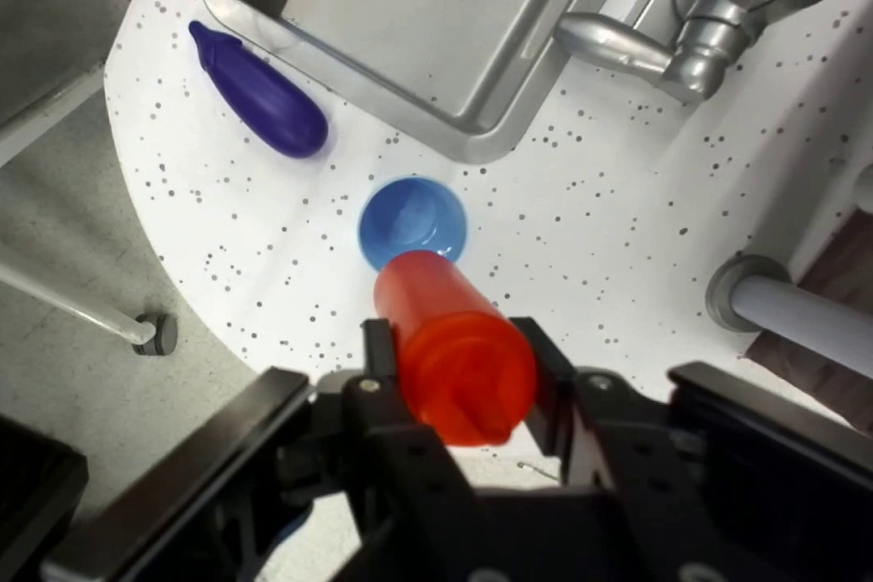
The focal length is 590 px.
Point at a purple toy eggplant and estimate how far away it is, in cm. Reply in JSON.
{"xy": [263, 102], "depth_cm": 28.5}
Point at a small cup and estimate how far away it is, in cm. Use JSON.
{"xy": [415, 212], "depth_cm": 25.1}
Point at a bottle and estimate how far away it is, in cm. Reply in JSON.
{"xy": [469, 376], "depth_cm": 14.1}
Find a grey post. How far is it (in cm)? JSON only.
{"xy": [800, 320], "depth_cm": 27.9}
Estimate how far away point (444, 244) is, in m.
0.255
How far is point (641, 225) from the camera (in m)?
0.320
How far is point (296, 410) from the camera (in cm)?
11.6
